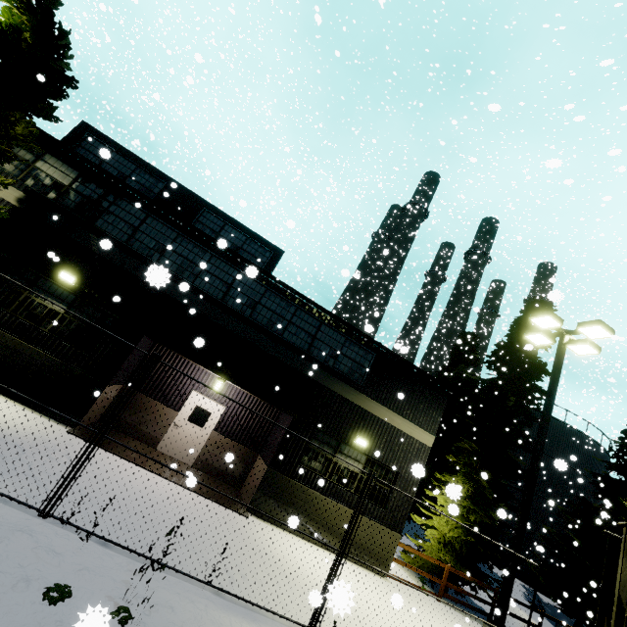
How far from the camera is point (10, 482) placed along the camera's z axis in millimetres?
5680

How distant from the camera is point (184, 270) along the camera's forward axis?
1173cm

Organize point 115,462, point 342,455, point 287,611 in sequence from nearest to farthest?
point 287,611 → point 115,462 → point 342,455

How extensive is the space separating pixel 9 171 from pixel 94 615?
1477 centimetres

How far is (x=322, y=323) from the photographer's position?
13.0m

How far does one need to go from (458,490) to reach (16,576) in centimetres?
554

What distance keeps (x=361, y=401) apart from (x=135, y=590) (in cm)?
924

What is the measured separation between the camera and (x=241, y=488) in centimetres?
1255

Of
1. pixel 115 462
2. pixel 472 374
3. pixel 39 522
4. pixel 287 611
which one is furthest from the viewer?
pixel 472 374

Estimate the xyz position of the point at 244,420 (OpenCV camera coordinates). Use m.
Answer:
(-2.88, 4.48, 13.09)

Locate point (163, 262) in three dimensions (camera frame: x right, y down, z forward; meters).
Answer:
(-5.54, -1.90, 11.55)

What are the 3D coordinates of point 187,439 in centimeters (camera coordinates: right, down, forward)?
(-496, 496, 1235)

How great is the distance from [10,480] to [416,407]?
41.5 feet

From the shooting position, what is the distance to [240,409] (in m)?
13.1

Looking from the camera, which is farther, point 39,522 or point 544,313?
point 544,313

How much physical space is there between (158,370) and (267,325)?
4744mm

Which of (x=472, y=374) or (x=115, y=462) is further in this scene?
(x=472, y=374)

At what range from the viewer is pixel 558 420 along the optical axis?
84.1 feet

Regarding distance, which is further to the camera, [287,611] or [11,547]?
[287,611]

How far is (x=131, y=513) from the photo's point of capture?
680cm

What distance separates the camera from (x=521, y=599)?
18391 millimetres

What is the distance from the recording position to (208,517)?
8656mm

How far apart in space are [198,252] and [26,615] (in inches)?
406
